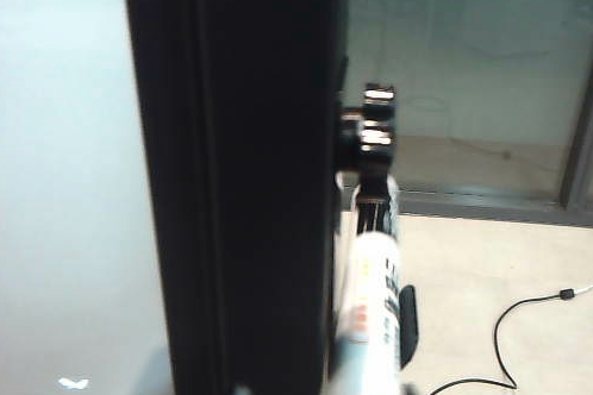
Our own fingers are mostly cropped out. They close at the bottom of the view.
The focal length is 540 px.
Operator: Along the gripper's pointing direction, would the marker pen @ (366, 302) lie beyond a 2 inches advance?
(A) No (B) Yes
Robot: A
